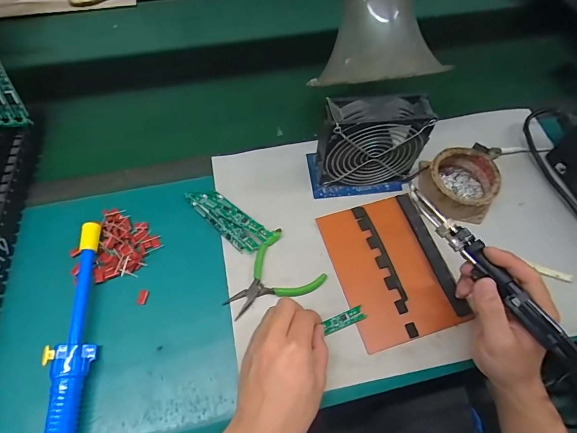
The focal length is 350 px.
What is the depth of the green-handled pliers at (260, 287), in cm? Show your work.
Edges: (223, 304), (326, 276)
Physical size across the line of sight ≈ 12.3 cm
Size in pixels = √((326 - 223)² + (304 - 276)²) = 107 px
Depth = focal length × physical size / size in pixels = 350 × 12.3 / 107 = 40.2 cm
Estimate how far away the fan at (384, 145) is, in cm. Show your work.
Edges: (318, 139), (428, 139)
Physical size across the line of sight ≈ 13.4 cm
Size in pixels = 428 - 318 = 110 px
Depth = focal length × physical size / size in pixels = 350 × 13.4 / 110 = 42.6 cm
